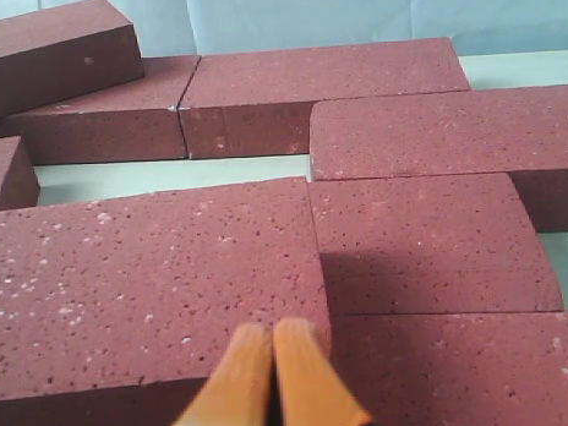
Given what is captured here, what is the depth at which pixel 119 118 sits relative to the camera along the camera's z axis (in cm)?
50.6

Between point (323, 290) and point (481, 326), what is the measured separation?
9.1cm

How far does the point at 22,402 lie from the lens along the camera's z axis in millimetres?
210

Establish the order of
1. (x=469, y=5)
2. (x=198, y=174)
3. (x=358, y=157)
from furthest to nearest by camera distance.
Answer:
(x=469, y=5) > (x=198, y=174) > (x=358, y=157)

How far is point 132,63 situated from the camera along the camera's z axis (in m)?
0.545

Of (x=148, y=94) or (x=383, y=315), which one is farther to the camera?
(x=148, y=94)

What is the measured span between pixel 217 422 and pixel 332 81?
1.512ft

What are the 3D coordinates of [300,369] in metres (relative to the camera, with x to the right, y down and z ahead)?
(0.003, 0.025, 0.096)

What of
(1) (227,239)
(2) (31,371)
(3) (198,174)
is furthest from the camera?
(3) (198,174)

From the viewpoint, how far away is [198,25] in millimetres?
706

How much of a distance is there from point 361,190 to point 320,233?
0.049 meters

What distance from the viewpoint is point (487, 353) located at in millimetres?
269

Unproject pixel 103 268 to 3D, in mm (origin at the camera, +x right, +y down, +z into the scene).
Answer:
(-78, 24, 260)

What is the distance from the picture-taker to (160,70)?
0.568m

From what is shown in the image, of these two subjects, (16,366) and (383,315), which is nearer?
(16,366)

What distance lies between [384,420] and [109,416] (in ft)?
0.354

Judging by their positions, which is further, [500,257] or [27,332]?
[500,257]

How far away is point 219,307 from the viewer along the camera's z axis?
0.233 metres

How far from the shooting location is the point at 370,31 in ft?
2.274

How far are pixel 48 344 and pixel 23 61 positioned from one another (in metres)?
0.338

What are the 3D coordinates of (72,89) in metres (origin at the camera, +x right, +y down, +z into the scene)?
(-0.183, -0.107, 0.524)

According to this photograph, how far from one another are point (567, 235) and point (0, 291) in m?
0.342

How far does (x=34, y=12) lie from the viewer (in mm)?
580
